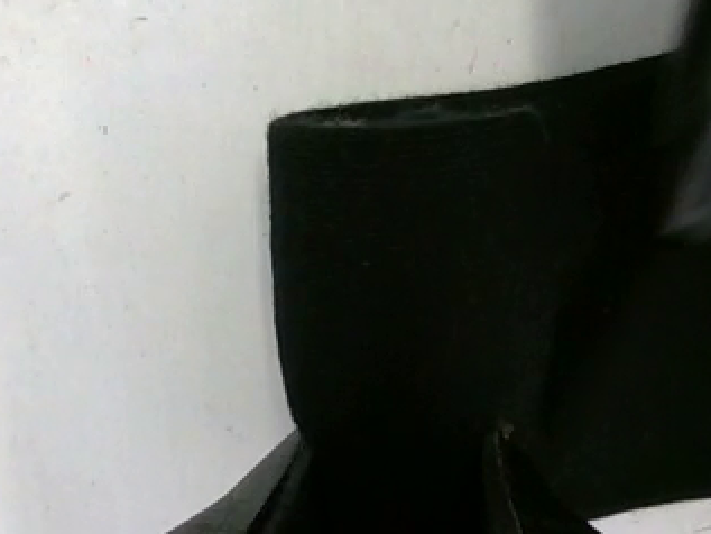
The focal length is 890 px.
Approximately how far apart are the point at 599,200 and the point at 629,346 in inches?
1.03

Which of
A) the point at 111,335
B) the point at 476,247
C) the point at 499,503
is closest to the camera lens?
the point at 499,503

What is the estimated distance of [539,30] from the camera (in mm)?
142

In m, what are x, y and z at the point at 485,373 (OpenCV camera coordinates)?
(0.021, 0.017, 0.138)

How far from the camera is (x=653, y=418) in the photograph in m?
0.151

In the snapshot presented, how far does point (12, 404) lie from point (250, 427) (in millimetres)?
42

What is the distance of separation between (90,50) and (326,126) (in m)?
0.041

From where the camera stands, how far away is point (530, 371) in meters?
0.142

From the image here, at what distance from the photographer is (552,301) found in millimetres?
141

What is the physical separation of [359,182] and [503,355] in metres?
0.036

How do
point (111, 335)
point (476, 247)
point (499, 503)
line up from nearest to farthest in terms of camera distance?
1. point (499, 503)
2. point (476, 247)
3. point (111, 335)

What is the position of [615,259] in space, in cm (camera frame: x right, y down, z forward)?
(4.3, -0.1, 14.2)

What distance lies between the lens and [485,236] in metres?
0.133

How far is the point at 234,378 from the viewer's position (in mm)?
158

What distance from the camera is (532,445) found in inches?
5.78

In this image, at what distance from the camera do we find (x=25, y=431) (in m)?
0.161

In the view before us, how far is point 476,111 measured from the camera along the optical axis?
133 mm

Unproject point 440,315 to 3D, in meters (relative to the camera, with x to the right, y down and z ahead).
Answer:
(0.013, 0.007, 0.134)

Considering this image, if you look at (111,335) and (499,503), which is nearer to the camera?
(499,503)

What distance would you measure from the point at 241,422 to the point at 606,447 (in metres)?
0.066

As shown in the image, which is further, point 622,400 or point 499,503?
point 622,400
